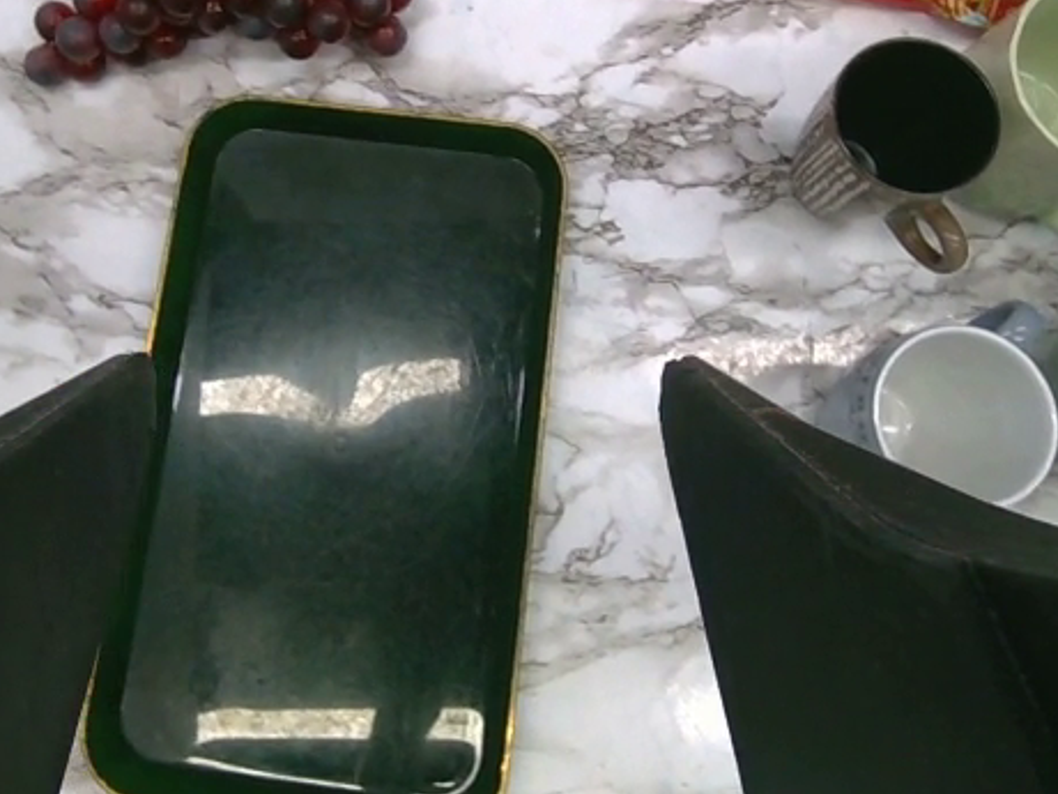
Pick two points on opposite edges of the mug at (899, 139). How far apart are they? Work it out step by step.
True span ≈ 6.9 cm
Endpoints: (818, 101), (977, 176)
Span in pixels = sqrt((977 - 818)^2 + (176 - 101)^2) = 176 px
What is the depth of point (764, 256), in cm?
43.3
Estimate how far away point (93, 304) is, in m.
0.44
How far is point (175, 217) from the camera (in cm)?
42.3
